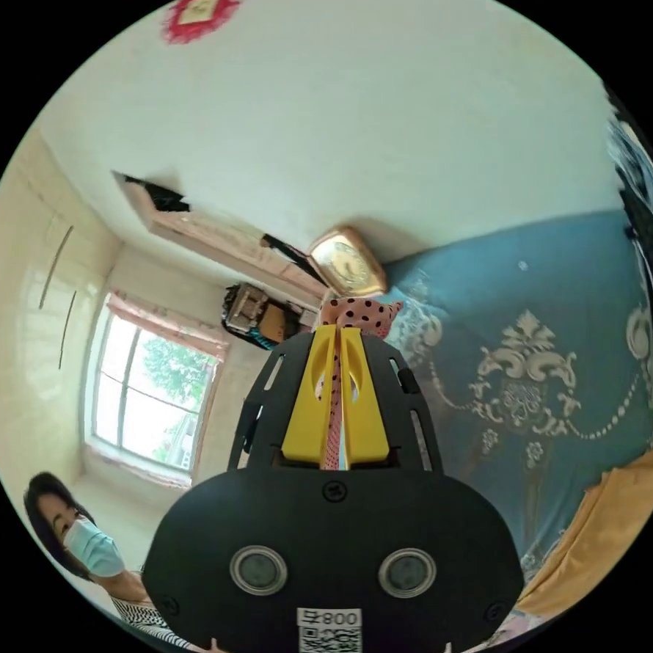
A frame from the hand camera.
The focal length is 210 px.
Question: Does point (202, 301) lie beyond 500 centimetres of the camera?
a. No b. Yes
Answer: a

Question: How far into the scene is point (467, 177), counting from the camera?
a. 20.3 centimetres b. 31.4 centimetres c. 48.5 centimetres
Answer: c

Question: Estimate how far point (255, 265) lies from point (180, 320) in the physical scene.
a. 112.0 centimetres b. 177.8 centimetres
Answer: b

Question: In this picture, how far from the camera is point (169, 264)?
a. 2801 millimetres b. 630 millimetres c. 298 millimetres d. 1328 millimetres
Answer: a

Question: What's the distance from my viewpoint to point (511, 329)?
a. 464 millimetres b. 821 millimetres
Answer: a

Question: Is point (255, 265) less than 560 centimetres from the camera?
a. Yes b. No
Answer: a

